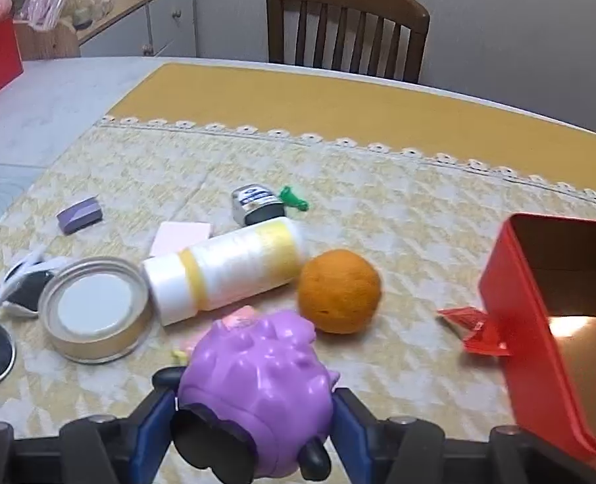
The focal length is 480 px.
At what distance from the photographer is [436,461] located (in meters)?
0.079

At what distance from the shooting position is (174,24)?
111.5 cm

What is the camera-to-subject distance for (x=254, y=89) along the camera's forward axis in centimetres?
59.7

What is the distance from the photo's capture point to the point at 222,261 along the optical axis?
30.5cm

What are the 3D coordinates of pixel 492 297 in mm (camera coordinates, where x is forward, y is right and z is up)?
(329, 139, -37)

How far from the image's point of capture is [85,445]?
0.079 m

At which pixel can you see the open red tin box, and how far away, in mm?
(560,414), 220 mm

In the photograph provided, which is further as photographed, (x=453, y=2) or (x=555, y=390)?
(x=453, y=2)

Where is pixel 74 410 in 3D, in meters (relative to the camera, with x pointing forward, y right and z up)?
(0.261, -0.134, -0.101)

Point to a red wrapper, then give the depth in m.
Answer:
(474, 328), 0.301 m

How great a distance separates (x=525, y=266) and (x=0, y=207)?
0.454 metres

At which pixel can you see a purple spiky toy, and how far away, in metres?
[258, 373], 0.125 metres

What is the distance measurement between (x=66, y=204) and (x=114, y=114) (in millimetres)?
176

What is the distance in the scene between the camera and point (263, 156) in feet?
1.568

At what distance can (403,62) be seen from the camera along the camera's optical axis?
111.4 centimetres

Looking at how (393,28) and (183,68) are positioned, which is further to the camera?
(393,28)

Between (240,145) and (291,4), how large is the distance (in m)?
0.882

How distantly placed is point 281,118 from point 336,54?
30.58 inches

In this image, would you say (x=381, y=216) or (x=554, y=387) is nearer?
(x=554, y=387)

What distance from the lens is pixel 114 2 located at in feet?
3.007
